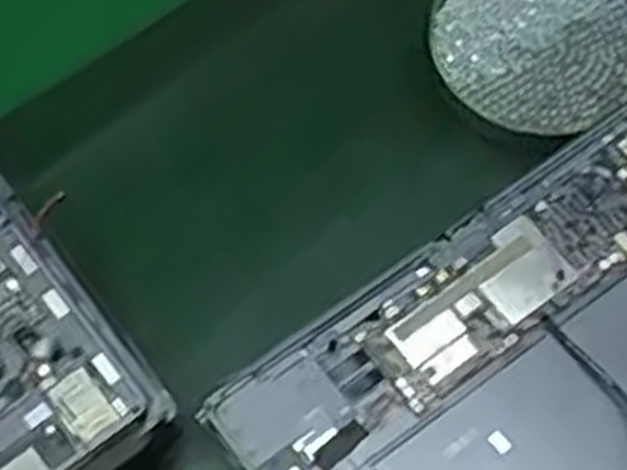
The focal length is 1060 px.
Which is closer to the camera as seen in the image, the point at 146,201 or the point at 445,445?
the point at 445,445

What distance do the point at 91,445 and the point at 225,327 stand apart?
6.41 inches

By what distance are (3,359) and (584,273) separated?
25.7cm

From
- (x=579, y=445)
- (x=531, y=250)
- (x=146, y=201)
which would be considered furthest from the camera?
(x=146, y=201)

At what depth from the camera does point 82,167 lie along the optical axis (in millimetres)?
564

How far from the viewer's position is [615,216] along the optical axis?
49.9 centimetres

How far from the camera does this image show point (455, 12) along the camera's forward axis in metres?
0.590

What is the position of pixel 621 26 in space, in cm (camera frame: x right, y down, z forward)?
(16.8, -11.4, 58.6)

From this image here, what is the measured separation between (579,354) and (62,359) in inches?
8.71

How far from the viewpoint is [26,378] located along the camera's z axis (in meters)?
0.436

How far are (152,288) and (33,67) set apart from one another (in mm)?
274

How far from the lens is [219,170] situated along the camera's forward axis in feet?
1.829

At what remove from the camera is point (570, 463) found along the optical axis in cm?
43.7

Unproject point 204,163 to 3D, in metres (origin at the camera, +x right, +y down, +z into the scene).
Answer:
(-0.056, -0.037, 0.557)

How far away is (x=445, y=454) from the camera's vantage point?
44.3 cm

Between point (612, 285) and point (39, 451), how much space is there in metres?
0.257

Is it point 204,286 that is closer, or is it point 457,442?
point 457,442

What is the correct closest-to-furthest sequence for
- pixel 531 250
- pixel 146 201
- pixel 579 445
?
1. pixel 579 445
2. pixel 531 250
3. pixel 146 201

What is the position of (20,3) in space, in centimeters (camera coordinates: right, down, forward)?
(-20.4, -16.0, 76.0)

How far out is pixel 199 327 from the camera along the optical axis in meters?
0.575

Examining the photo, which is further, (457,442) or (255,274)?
(255,274)

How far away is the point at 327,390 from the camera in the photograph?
1.498ft

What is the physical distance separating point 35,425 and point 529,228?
237 mm
